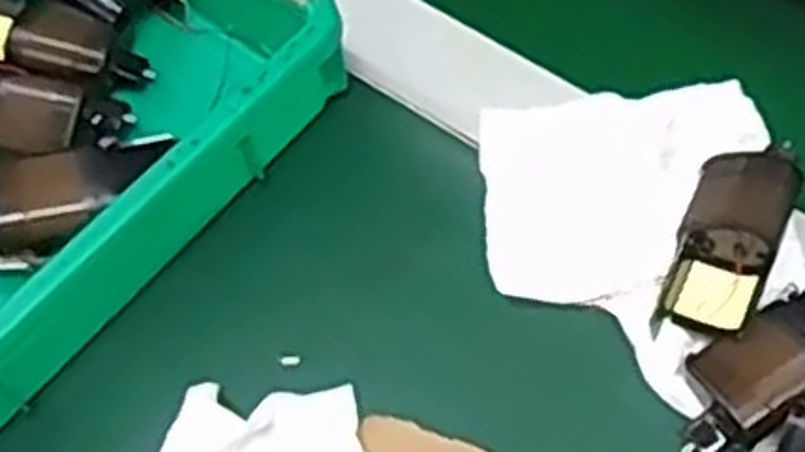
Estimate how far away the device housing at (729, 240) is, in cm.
44.9
